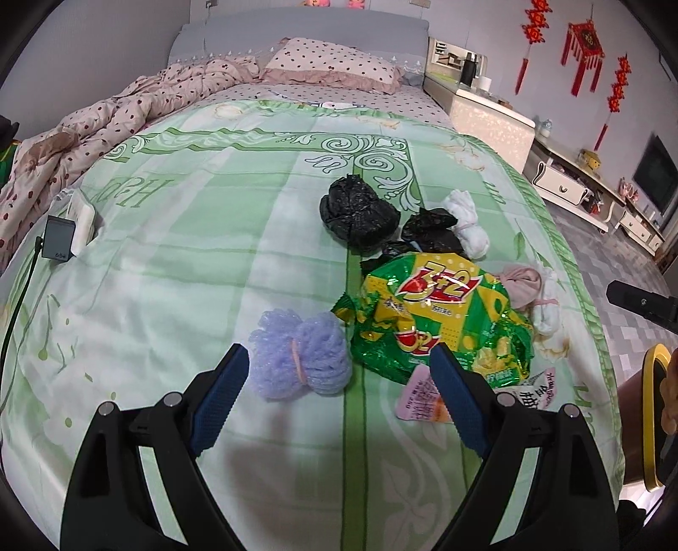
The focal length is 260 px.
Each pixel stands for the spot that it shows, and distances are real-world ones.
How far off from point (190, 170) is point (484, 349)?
467 millimetres

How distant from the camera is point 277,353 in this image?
148 mm

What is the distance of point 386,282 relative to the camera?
0.18 meters

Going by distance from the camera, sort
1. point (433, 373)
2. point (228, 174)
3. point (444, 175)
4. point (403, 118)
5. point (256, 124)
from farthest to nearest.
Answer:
point (403, 118) > point (256, 124) > point (444, 175) > point (228, 174) > point (433, 373)

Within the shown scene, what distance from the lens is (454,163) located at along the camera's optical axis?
16.41 inches

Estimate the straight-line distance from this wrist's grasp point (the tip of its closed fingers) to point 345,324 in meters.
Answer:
0.06

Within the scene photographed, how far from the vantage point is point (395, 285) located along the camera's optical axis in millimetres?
187

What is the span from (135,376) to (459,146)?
0.64 meters

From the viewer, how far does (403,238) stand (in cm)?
26.2

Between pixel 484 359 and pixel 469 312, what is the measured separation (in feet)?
0.14

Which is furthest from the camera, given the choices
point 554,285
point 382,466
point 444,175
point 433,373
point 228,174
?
point 444,175

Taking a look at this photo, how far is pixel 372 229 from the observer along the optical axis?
0.25 meters

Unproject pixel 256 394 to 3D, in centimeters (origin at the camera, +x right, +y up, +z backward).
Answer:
(-6.0, -8.6, -16.7)

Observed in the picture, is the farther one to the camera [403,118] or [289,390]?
[403,118]

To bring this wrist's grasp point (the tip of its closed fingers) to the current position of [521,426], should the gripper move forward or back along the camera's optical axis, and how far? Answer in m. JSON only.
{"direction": "back", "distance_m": 0.077}

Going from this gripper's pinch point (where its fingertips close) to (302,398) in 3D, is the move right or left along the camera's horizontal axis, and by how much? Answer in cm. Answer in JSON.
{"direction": "left", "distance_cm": 2.7}

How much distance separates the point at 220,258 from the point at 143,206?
0.19m

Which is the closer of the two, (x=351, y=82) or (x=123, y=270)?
(x=123, y=270)

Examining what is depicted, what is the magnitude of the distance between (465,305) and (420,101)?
4.005ft

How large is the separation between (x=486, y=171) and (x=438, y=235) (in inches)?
11.44

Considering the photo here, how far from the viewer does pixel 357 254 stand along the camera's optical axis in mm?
271

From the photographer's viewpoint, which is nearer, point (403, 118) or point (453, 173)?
point (453, 173)

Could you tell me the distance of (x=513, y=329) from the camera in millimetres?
170

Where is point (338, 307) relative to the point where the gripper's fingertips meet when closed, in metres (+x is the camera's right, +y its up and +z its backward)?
(-0.001, 0.011, -0.058)

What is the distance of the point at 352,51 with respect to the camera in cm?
114.3

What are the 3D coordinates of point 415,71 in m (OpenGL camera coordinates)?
(0.501, 1.358, -1.293)

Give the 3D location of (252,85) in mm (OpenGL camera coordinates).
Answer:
(-463, 1000, -1051)
